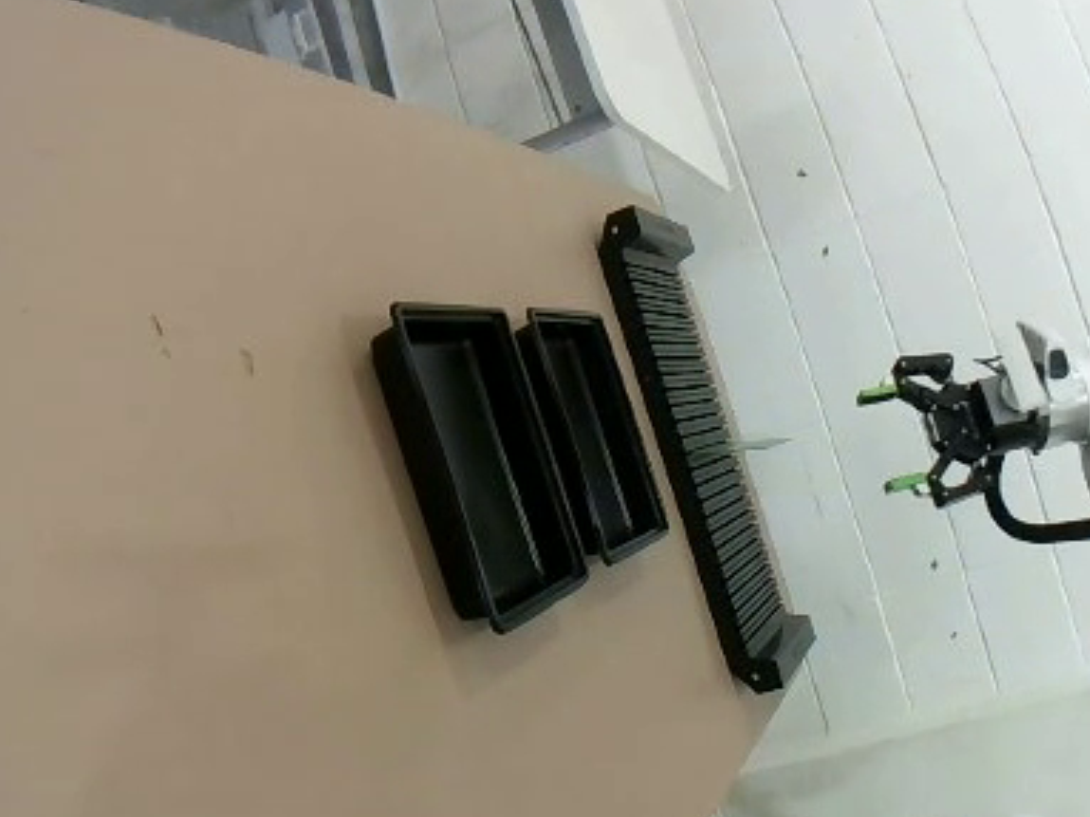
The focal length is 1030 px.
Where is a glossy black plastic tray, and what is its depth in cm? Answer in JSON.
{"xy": [459, 491], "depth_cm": 55.4}
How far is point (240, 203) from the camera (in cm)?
46.9
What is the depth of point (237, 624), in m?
0.41
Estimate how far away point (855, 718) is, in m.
2.19
